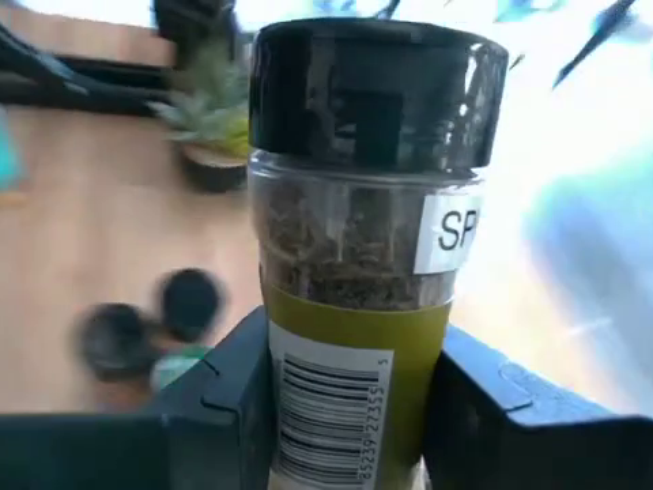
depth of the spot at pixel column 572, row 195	231 centimeters.
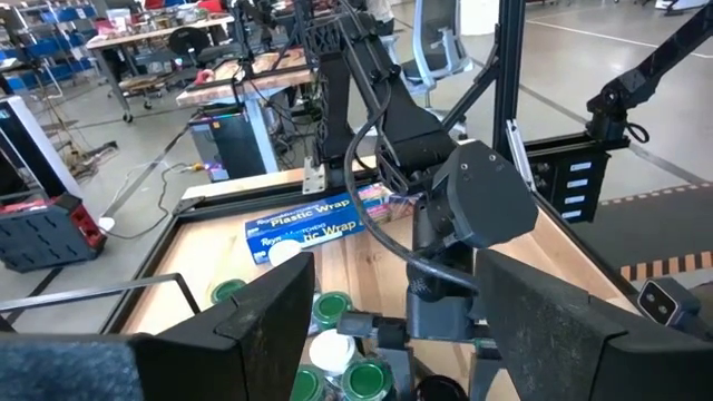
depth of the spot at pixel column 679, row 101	270 centimeters.
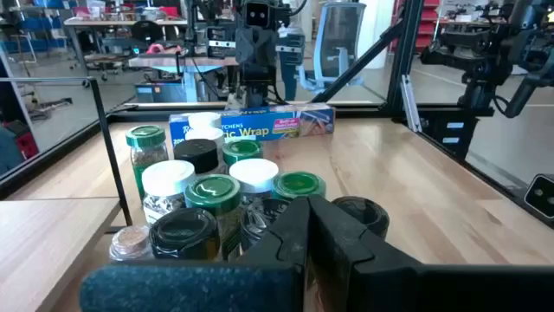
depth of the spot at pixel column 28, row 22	399 centimeters.
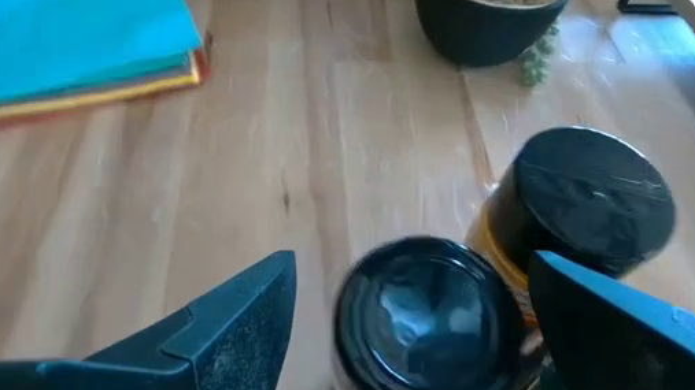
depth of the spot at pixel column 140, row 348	6 centimeters.
